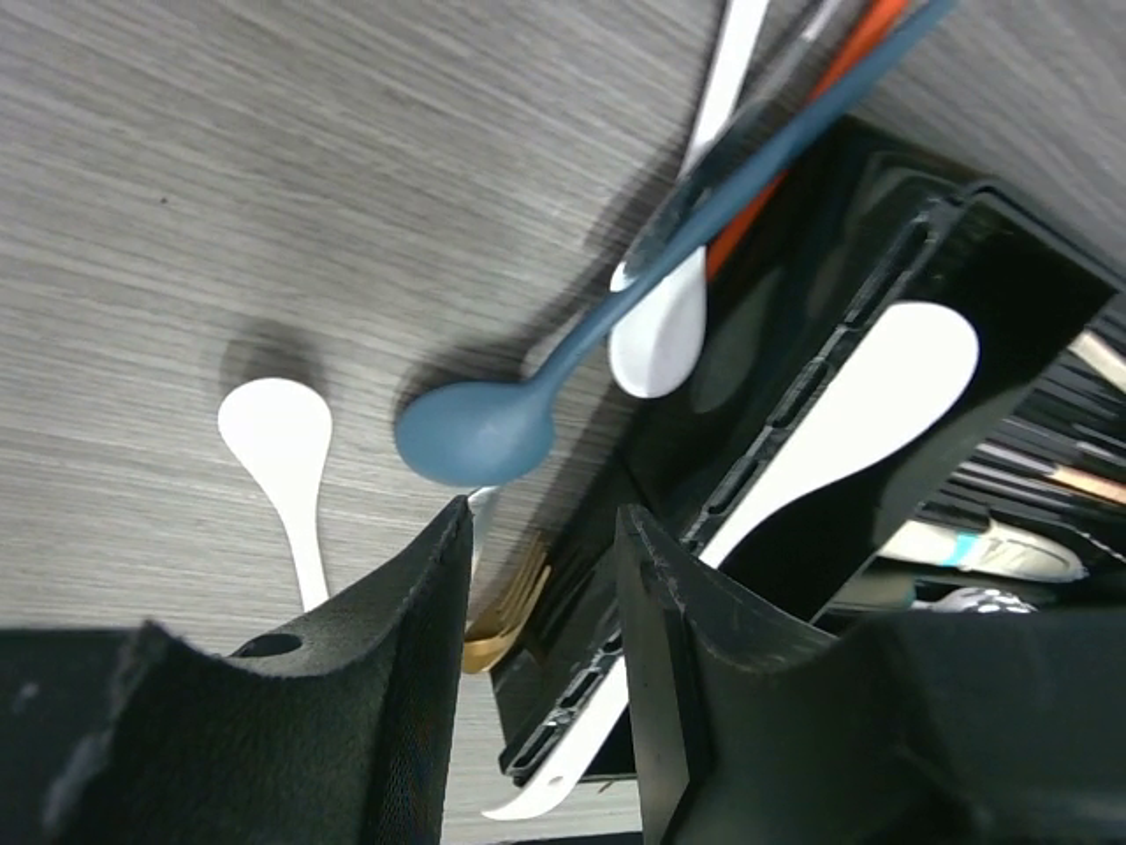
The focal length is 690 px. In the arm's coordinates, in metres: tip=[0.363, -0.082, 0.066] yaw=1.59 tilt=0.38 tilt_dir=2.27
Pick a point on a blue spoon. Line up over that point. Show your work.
Blue spoon: pixel (470, 432)
Spot straight below the gripper: (506, 412)
Error right in the image: about -0.010 m
Error up in the image: about -0.006 m
Image right, in the arm's axes = (cos(yaw), sin(yaw)) = (cos(1.59), sin(1.59)) = (-0.019, 1.000)
Image up, in the arm's axes = (-sin(yaw), cos(yaw)) = (-1.000, -0.019)
Move = error right * image right + error up * image up = -0.010 * (-0.019, 1.000) + (-0.006) * (-1.000, -0.019) = (0.006, -0.010) m
Target = tip + move = (0.363, -0.082) + (0.006, -0.010) = (0.369, -0.092) m
Length of the move = sqrt(0.006^2 + (-0.010)^2) = 0.012 m
Lined up before moving (within 0.02 m)? 0.012 < 0.02, so yes
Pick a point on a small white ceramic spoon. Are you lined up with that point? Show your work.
Small white ceramic spoon: pixel (275, 421)
Spot straight below the gripper: (506, 412)
Error right in the image: about -0.056 m
Error up in the image: about 0.005 m
Image right, in the arm's axes = (cos(yaw), sin(yaw)) = (cos(1.59), sin(1.59)) = (-0.019, 1.000)
Image up, in the arm's axes = (-sin(yaw), cos(yaw)) = (-1.000, -0.019)
Move = error right * image right + error up * image up = -0.056 * (-0.019, 1.000) + 0.005 * (-1.000, -0.019) = (-0.004, -0.056) m
Target = tip + move = (0.363, -0.082) + (-0.004, -0.056) = (0.359, -0.138) m
Length of the move = sqrt((-0.004)^2 + (-0.056)^2) = 0.056 m
Lined up (within 0.02 m)? 0.056 >= 0.02, so no
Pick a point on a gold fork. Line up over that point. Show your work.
Gold fork: pixel (489, 638)
Spot straight below the gripper: (506, 412)
Error right in the image: about -0.009 m
Error up in the image: about -0.100 m
Image right, in the arm's axes = (cos(yaw), sin(yaw)) = (cos(1.59), sin(1.59)) = (-0.019, 1.000)
Image up, in the arm's axes = (-sin(yaw), cos(yaw)) = (-1.000, -0.019)
Move = error right * image right + error up * image up = -0.009 * (-0.019, 1.000) + (-0.100) * (-1.000, -0.019) = (0.100, -0.007) m
Target = tip + move = (0.363, -0.082) + (0.100, -0.007) = (0.463, -0.089) m
Length of the move = sqrt(0.100^2 + (-0.007)^2) = 0.100 m
Lined up before moving (within 0.02 m)? 0.100 >= 0.02, so no
